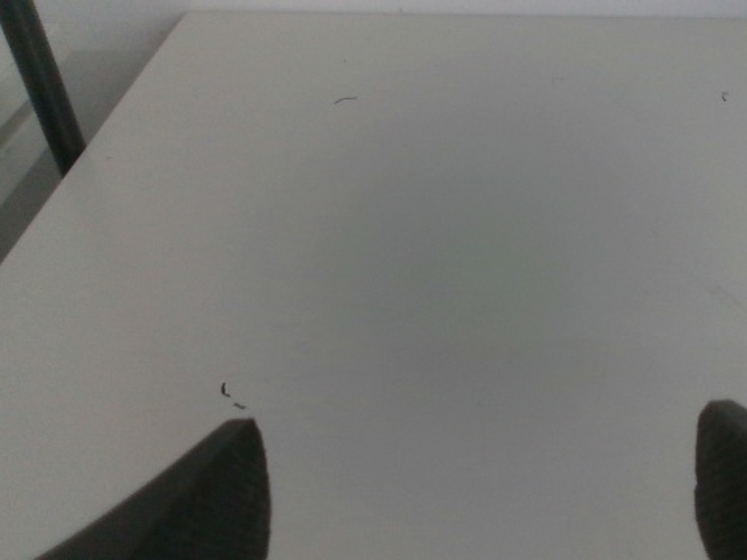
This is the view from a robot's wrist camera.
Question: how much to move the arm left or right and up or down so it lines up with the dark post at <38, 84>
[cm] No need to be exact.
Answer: 23cm left and 3cm up

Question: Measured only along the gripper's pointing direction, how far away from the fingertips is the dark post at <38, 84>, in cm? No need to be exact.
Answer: 29cm

